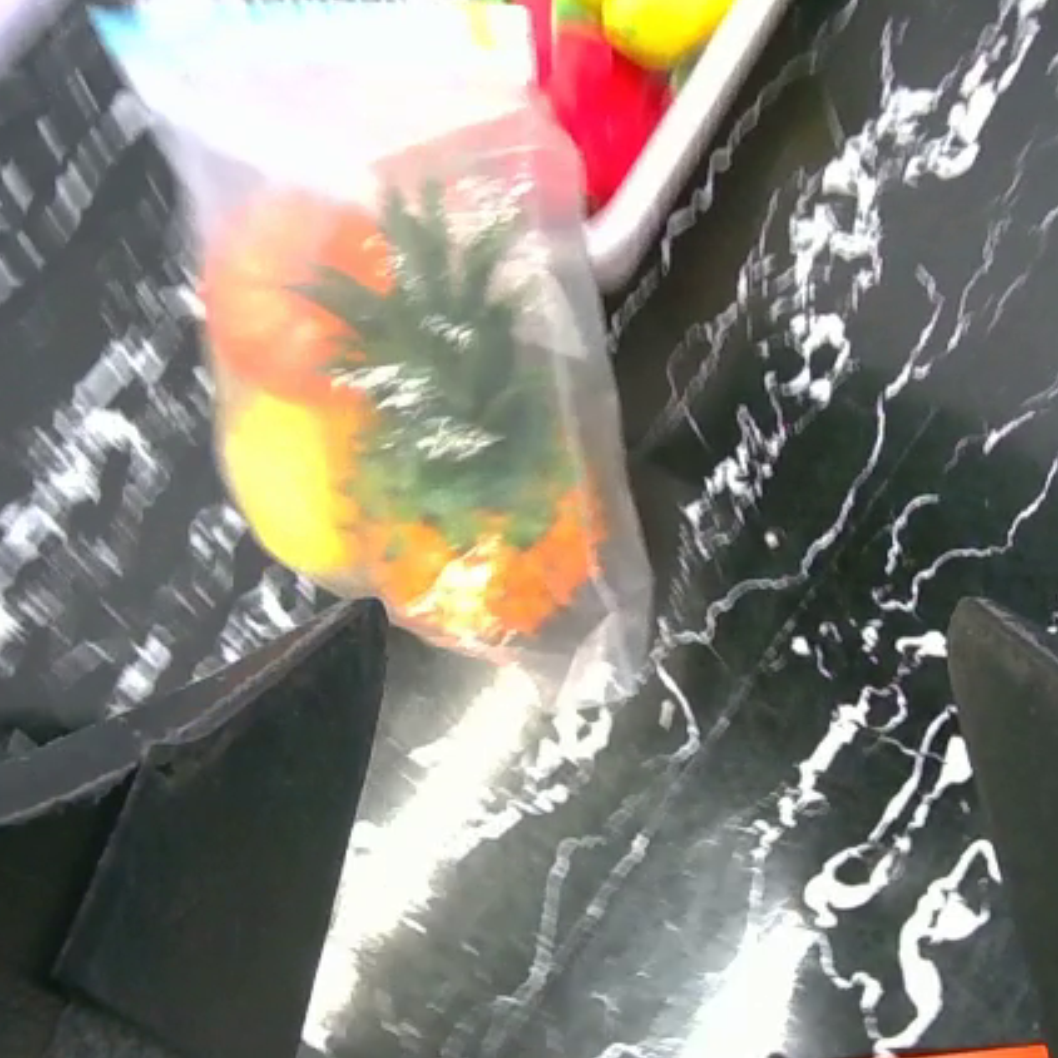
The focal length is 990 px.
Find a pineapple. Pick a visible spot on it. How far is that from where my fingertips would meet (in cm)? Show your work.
Where the fingertips would meet: at (665, 625), depth ≈ 14.9 cm
Pineapple: at (470, 492), depth ≈ 36.6 cm
Ahead = object depth − fingertip depth = 36.6 − 14.9 = 21.7 cm
Right of the fingertips ≈ -7.5 cm
Down from the fingertips ≈ -2.1 cm
Straight-line distance = √(ahead² + right² + down²) = √(21.7² + (-7.5)² + (-2.1)²) = 23.1 cm
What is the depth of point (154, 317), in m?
0.522
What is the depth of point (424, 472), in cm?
36.5
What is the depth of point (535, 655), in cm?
40.4
